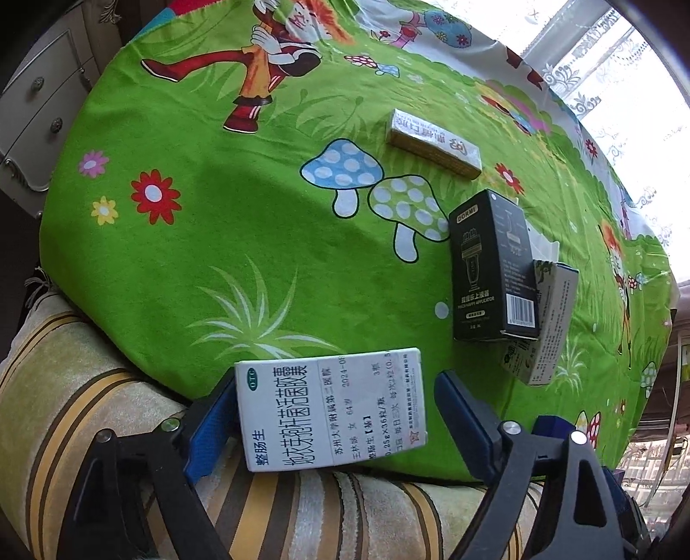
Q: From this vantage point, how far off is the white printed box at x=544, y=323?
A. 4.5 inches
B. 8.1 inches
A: A.
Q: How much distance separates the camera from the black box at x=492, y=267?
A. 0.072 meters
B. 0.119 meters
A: B.
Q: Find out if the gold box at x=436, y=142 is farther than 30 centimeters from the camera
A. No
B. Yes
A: A.
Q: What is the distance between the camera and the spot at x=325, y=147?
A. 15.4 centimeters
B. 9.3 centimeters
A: A.
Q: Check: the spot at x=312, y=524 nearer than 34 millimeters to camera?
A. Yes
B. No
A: B.
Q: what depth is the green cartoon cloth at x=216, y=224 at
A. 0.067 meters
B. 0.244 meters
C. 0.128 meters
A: C.
